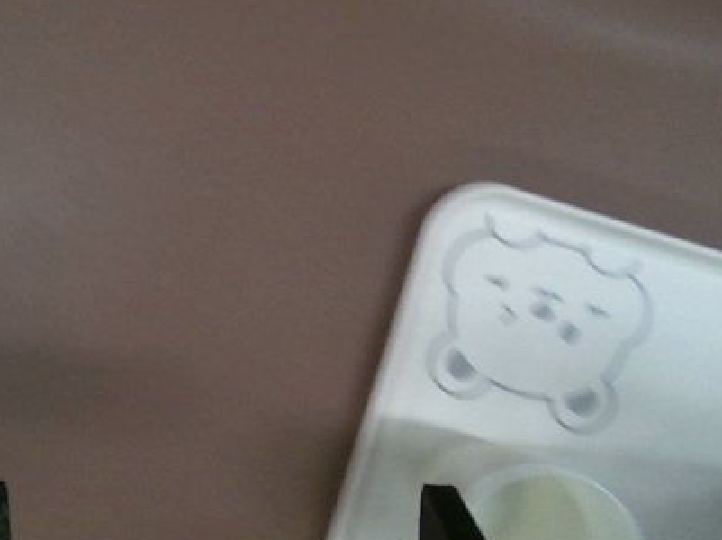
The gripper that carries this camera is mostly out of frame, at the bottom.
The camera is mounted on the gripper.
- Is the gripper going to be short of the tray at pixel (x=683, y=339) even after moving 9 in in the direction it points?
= nope
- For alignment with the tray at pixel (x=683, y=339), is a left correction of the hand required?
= nope
